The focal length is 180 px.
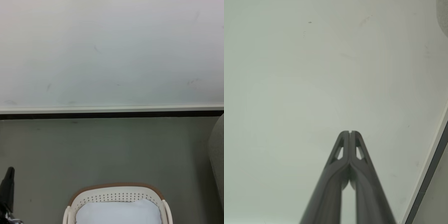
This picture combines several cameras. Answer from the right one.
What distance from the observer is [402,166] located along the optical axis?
758 millimetres

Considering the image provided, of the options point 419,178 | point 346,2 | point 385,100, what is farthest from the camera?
point 419,178

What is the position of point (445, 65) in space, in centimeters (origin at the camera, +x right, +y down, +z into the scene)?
(37.7, -16.3, 58.4)

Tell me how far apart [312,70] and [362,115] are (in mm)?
243

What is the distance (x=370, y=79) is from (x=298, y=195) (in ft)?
2.15

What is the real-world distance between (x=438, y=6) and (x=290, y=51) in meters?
0.43

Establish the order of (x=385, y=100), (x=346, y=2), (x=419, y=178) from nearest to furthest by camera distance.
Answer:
(x=346, y=2) < (x=385, y=100) < (x=419, y=178)

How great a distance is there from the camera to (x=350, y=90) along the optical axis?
0.64m

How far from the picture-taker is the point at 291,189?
0.84m

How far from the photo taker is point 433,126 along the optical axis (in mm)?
676

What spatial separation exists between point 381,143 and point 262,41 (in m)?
0.56

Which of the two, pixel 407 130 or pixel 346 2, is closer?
pixel 346 2

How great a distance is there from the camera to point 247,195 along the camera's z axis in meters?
0.87

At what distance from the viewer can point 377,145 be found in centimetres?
72.0

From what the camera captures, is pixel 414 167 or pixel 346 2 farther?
pixel 414 167

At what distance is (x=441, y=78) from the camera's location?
1.973ft

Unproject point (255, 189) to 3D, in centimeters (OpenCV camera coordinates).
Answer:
(-39.1, 37.5, 85.1)

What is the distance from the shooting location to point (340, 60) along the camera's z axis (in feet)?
1.96

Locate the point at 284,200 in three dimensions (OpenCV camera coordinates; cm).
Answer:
(-26.0, 44.3, 87.2)

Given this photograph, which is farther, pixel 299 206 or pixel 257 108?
pixel 299 206

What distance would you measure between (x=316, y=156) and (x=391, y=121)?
350mm

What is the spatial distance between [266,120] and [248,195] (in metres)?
0.45

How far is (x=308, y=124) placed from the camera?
69.7 cm
